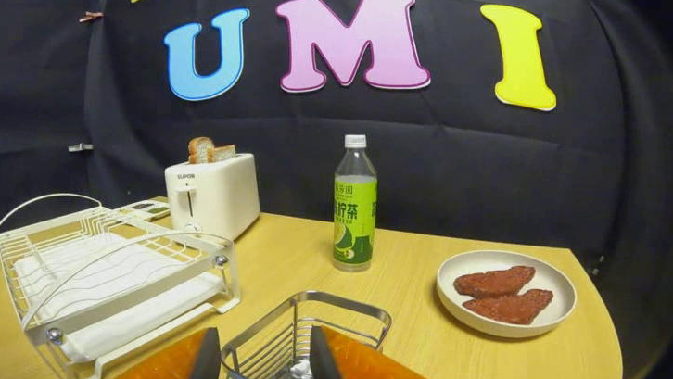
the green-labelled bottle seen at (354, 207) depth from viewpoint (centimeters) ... 39.2
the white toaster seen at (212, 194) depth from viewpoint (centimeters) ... 45.2
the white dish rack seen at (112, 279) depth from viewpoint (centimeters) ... 30.8
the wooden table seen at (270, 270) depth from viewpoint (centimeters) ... 41.8
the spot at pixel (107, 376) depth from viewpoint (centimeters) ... 15.9
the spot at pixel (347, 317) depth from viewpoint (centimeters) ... 30.0
